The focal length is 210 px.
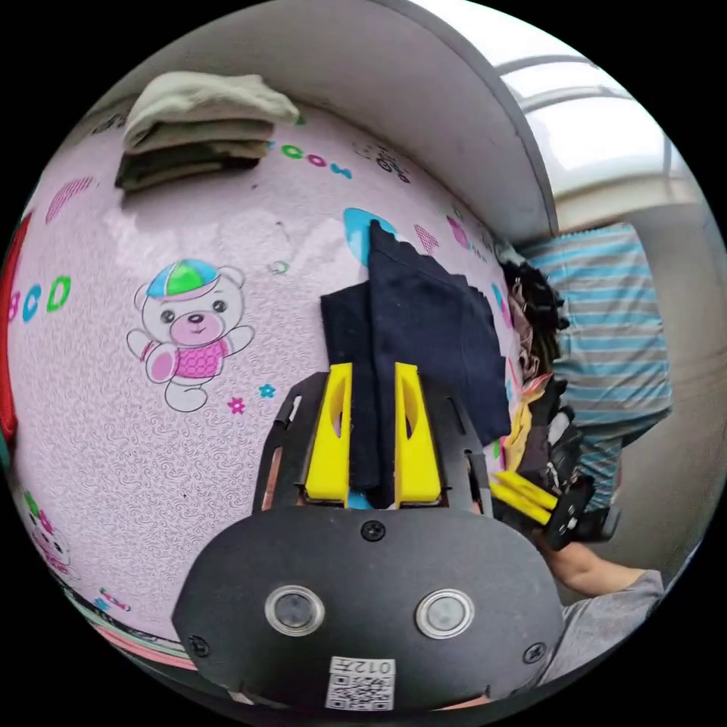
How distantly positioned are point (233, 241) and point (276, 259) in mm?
65

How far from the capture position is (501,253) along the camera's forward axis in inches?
44.16

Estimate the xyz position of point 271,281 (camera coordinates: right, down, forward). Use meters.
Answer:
(-0.124, -0.113, 0.247)

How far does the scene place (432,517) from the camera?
4.9 centimetres

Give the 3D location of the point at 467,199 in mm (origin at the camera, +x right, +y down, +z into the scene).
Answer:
(600, -1013, 953)

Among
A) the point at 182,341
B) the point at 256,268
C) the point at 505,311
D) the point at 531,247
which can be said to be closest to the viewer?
the point at 182,341

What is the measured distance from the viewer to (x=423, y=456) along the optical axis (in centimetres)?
7.2

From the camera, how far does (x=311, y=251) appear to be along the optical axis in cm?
29.2

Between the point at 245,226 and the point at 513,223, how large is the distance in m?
1.774

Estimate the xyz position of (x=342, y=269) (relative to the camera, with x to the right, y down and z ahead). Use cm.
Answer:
(-4.0, -16.1, 32.3)

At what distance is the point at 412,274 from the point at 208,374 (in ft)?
1.288

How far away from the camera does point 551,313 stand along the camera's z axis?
878mm

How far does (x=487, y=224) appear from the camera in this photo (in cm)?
117.8

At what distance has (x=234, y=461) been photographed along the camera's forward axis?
0.621 feet

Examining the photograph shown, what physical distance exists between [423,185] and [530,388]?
1081mm

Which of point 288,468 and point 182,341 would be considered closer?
point 288,468

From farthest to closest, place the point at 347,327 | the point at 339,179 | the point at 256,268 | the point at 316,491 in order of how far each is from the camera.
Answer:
the point at 339,179 → the point at 347,327 → the point at 256,268 → the point at 316,491

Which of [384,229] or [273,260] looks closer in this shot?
[273,260]

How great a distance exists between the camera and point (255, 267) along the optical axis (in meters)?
0.235

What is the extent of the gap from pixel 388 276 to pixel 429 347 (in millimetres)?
154

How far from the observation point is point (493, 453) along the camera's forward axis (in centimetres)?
58.4

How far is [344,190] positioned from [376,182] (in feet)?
0.514

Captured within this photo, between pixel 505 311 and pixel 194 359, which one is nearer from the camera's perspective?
pixel 194 359
